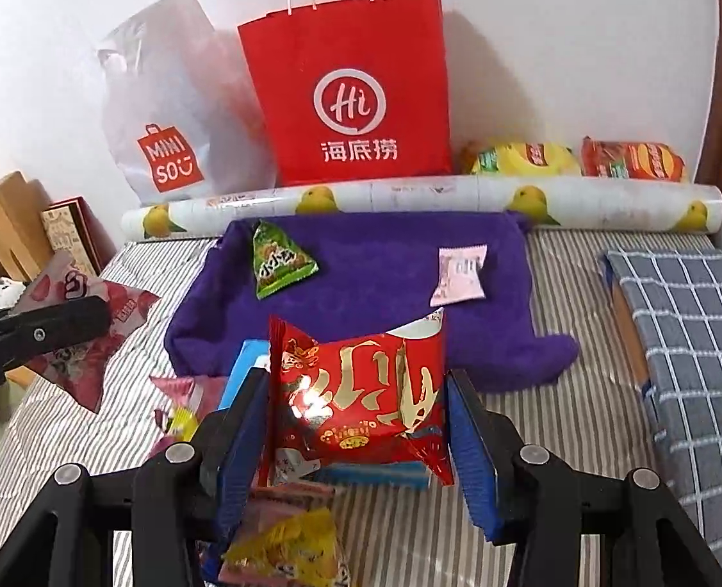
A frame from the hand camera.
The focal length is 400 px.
Query: Looking at this photo, what's the depth of the point at (588,443)?
(A) 259 mm
(B) 373 mm
Result: A
Query: I want the one farther from the camera, the point at (251,302) or the point at (541,471).
(A) the point at (251,302)
(B) the point at (541,471)
Result: A
Query: The point at (329,507) is how far from the camera?
(A) 261 mm
(B) 376 mm
Result: A
Query: Could you estimate how far the point at (188,97) is from the camera?
(A) 1596 mm
(B) 1006 mm
(C) 635 mm
(D) 400 mm
Result: D
Query: Find the distance between the point at (68,163) and the camera.
(A) 666 mm
(B) 411 mm
Result: A
Query: What is the distance between the camera and the point at (259,109)?
(A) 887 mm
(B) 491 mm
Result: B
Query: Q: distance between the point at (68,163) and the point at (329,507)?
(A) 1493 mm
(B) 2566 mm
(C) 869 mm
Result: C
